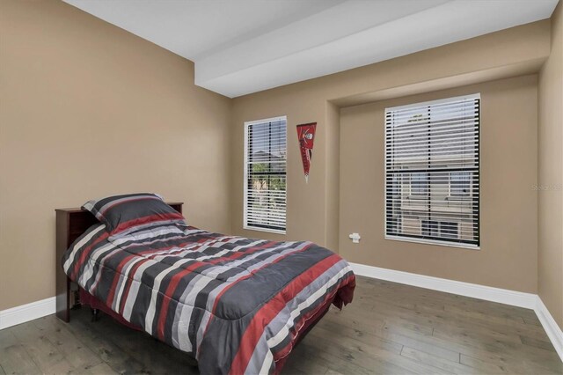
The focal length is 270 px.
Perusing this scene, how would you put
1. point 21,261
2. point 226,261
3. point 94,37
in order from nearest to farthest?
point 226,261 → point 21,261 → point 94,37

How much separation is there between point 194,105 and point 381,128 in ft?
8.63

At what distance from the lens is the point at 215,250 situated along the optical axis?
220 centimetres

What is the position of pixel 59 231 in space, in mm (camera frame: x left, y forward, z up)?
(2073, 2555, -406)

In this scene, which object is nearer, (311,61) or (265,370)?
(265,370)

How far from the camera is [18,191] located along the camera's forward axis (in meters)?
2.39

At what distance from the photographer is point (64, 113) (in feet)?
8.80

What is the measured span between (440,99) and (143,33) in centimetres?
356

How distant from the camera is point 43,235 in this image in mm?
2557

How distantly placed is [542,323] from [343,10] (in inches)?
133

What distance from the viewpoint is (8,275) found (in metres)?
2.36

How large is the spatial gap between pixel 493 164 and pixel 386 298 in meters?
1.85

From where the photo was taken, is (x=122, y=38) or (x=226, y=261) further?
(x=122, y=38)

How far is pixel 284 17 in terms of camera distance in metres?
2.91

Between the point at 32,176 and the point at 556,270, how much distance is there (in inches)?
177

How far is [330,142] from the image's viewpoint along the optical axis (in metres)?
3.72

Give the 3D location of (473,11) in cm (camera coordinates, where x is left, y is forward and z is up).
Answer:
(-163, 232, 149)

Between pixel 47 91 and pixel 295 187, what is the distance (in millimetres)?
2910

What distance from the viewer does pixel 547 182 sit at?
95.4 inches

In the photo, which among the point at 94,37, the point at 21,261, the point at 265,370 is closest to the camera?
the point at 265,370

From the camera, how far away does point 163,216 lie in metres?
2.72

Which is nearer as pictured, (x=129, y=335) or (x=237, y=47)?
(x=129, y=335)

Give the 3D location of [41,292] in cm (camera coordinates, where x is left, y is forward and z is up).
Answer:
(223, 255, -98)
